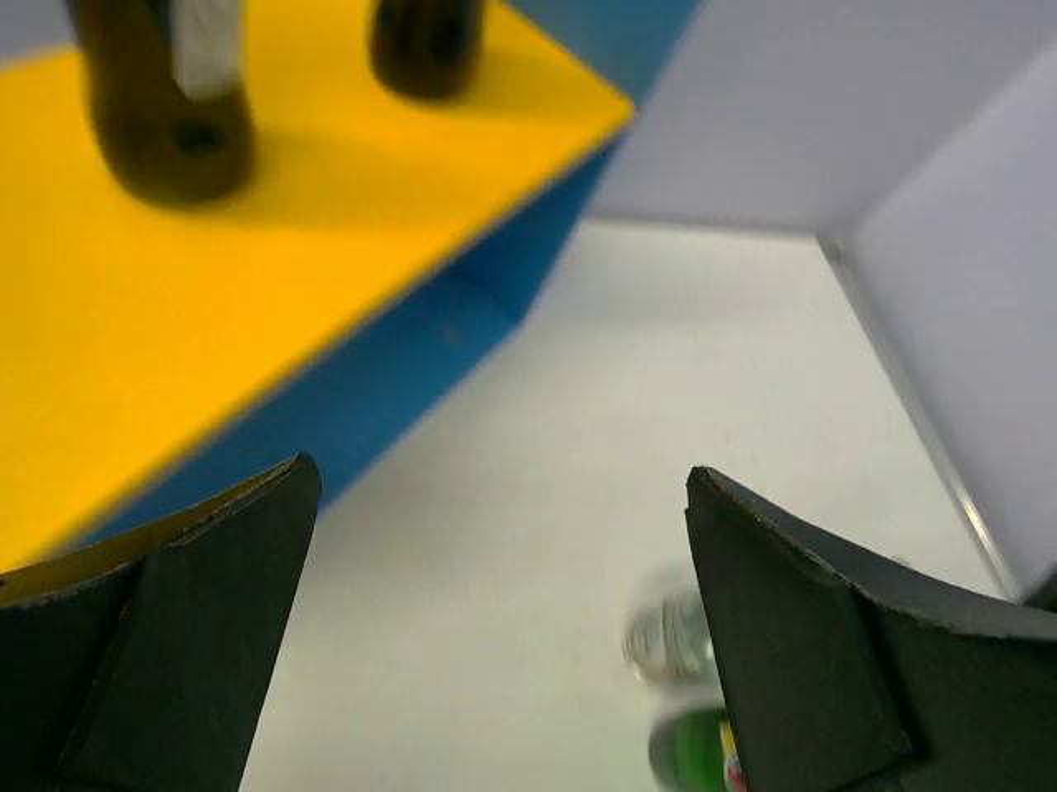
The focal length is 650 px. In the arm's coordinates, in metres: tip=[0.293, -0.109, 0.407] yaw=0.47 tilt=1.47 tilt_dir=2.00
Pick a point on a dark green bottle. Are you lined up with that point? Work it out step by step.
Dark green bottle: at (426, 42)
Going straight down, the gripper lands at: (338, 706)
Offset right in the image ≈ -0.032 m (measured parallel to the ground, though from here the point appears right of the landing spot)
Offset up in the image ≈ 0.286 m
Image right, in the arm's axes = (cos(yaw), sin(yaw)) = (cos(0.47), sin(0.47)) = (0.892, 0.453)
Image up, in the arm's axes = (-sin(yaw), cos(yaw)) = (-0.453, 0.892)
Move = offset right × image right + offset up × image up = -0.032 × (0.892, 0.453) + 0.286 × (-0.453, 0.892) = (-0.158, 0.241) m
Target = tip + move = (0.293, -0.109) + (-0.158, 0.241) = (0.135, 0.132) m
Length of the move = √((-0.158)² + 0.241²) = 0.288 m
Lined up (within 0.02 m)? 0.288 ≥ 0.02, so no
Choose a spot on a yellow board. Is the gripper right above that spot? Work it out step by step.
Yellow board: at (152, 322)
Going straight down, the gripper lands at: (338, 706)
Offset right in the image ≈ -0.117 m
Offset up in the image ≈ 0.101 m
Image right, in the arm's axes = (cos(yaw), sin(yaw)) = (cos(0.47), sin(0.47)) = (0.892, 0.453)
Image up, in the arm's axes = (-sin(yaw), cos(yaw)) = (-0.453, 0.892)
Move = offset right × image right + offset up × image up = -0.117 × (0.892, 0.453) + 0.101 × (-0.453, 0.892) = (-0.150, 0.037) m
Target = tip + move = (0.293, -0.109) + (-0.150, 0.037) = (0.143, -0.072) m
Length of the move = √((-0.150)² + 0.037²) = 0.154 m
Lined up (within 0.02 m)? 0.154 ≥ 0.02, so no
